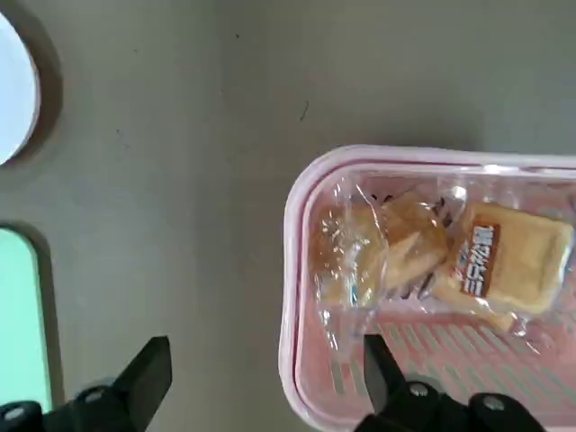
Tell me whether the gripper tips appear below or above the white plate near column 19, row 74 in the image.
Below
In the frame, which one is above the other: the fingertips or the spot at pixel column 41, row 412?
The fingertips
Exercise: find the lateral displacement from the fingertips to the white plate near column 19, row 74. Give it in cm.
25.7 cm to the left
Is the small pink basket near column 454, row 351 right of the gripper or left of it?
Right
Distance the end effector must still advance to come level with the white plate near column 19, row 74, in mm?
205 mm
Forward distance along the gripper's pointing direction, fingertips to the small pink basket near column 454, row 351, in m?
0.160 m
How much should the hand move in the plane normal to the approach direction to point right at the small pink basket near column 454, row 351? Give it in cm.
16.3 cm to the right / 9.0 cm down
